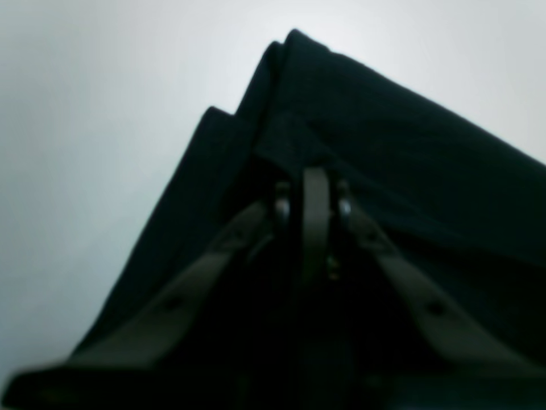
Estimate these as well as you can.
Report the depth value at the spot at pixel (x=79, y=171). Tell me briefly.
Measured from the camera, the spot at pixel (x=79, y=171) is 135 millimetres away.

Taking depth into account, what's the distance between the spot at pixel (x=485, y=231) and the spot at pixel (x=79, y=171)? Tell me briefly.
Straight-line distance, the spot at pixel (x=485, y=231) to the spot at pixel (x=79, y=171): 192 millimetres.

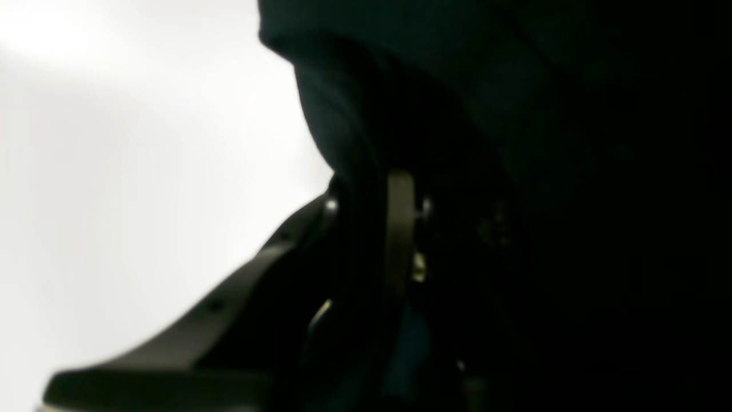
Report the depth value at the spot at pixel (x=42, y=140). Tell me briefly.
Measured from the camera, the spot at pixel (x=42, y=140) is 127 millimetres away.

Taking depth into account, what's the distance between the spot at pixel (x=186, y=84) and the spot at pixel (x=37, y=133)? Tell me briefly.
Straight-line distance, the spot at pixel (x=186, y=84) to the spot at pixel (x=37, y=133): 73 millimetres.

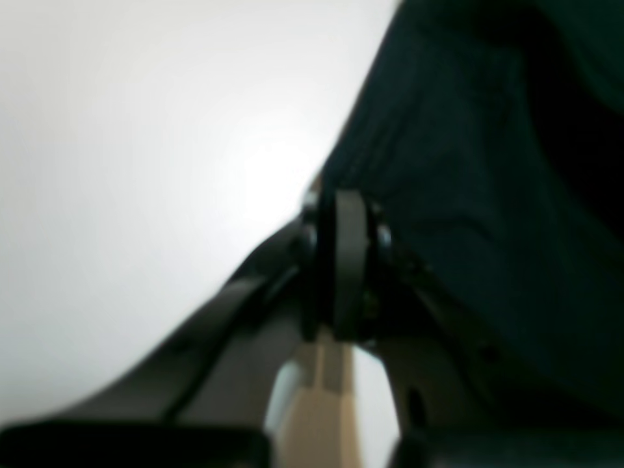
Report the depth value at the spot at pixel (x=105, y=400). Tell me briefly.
Measured from the camera, the spot at pixel (x=105, y=400) is 51 millimetres away.

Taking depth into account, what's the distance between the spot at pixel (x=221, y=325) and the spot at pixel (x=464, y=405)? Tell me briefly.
Straight-line distance, the spot at pixel (x=221, y=325) to the spot at pixel (x=464, y=405): 44 millimetres.

